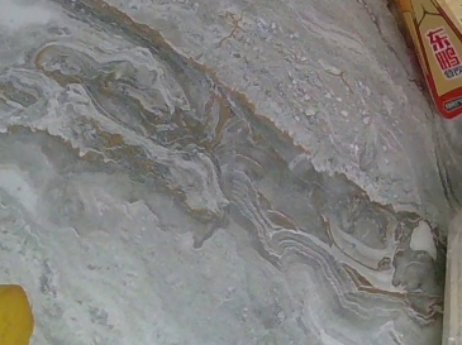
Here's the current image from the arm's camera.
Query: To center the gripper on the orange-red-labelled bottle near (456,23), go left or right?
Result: right
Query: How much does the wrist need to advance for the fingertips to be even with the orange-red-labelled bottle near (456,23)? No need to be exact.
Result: 8 inches
